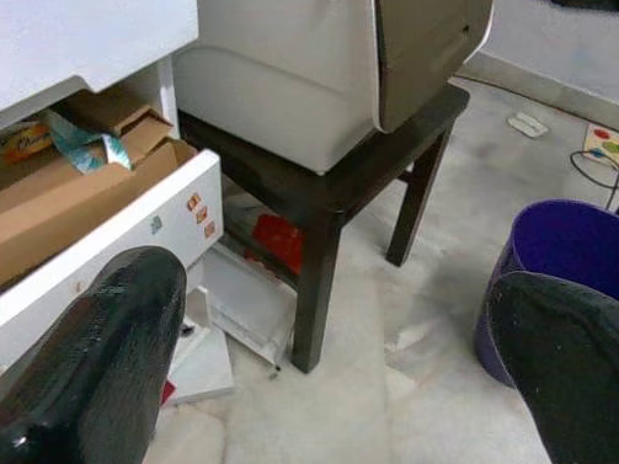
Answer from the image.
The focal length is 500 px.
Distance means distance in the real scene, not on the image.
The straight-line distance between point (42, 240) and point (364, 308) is 0.69 metres.
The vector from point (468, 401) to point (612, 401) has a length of 0.95 metres.
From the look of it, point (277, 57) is 0.56 metres from the camera.
